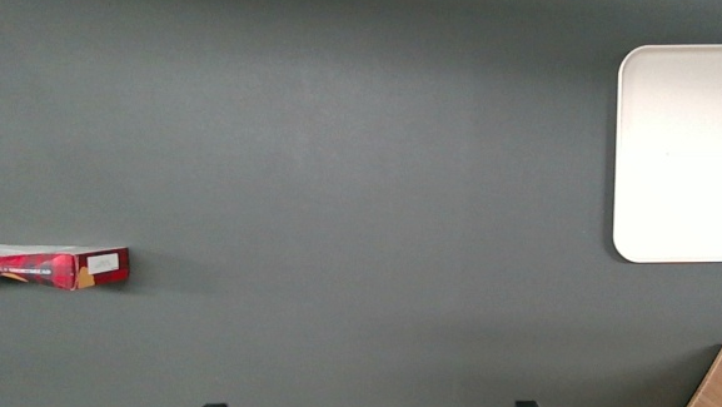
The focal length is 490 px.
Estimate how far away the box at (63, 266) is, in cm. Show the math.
True span ≈ 4.8 cm
Endpoints: (63, 288), (64, 247)
Span in the image = √((64 - 63)² + (288 - 247)²) = 41 px
Distance = focal length · true span / span in the image = 490 · 4.8 / 41 = 57.4 cm
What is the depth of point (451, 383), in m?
0.642
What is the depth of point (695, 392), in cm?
63.7
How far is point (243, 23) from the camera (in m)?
0.590
